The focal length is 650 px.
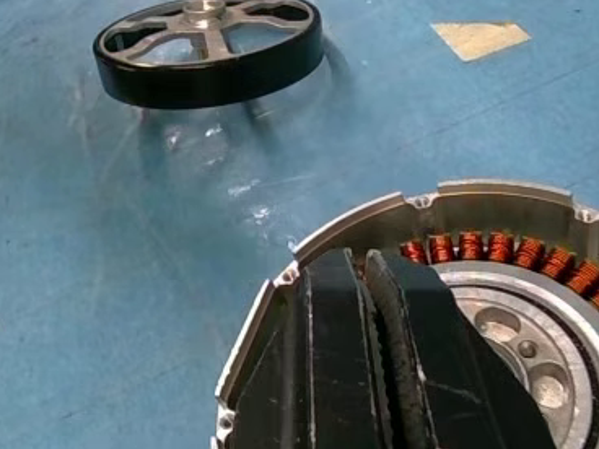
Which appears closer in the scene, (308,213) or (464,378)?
(464,378)

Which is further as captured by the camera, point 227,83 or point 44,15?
point 44,15

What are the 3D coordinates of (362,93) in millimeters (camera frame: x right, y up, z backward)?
(22, 46, -225)

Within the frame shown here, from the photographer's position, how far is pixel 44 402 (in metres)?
0.178

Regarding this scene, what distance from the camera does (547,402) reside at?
0.385 feet

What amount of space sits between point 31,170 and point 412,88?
14.9 centimetres

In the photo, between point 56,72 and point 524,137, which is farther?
point 56,72

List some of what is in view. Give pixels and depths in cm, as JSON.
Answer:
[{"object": "rotor", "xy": [205, 49], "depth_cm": 21.7}]

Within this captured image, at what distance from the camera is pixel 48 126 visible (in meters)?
0.265

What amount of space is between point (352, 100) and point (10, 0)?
242mm

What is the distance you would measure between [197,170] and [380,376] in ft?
0.537

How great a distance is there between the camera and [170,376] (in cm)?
17.3

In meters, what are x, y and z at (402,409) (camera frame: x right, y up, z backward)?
(0.011, -0.019, -0.066)

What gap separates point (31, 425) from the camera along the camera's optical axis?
0.175 m

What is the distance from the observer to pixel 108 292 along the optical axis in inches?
7.79

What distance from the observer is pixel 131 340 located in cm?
18.4

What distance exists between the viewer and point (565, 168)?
0.181m
